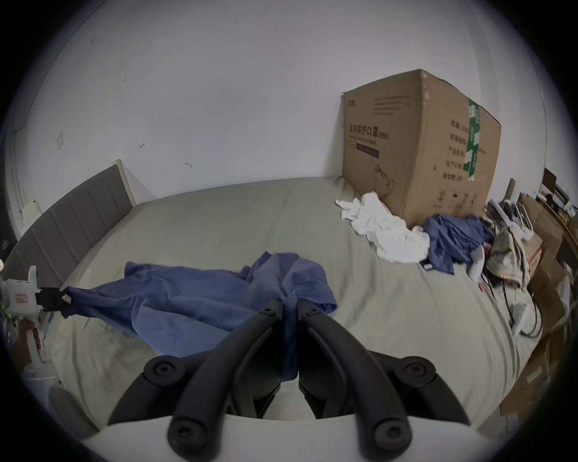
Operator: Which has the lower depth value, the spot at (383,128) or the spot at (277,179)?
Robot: The spot at (383,128)
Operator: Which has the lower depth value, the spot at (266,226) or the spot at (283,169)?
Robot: The spot at (266,226)
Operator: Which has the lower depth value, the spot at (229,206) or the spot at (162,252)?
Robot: The spot at (162,252)
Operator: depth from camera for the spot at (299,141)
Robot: 86.3 cm
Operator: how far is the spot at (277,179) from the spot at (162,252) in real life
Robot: 70.0 cm
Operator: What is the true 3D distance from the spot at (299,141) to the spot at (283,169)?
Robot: 18.8 cm
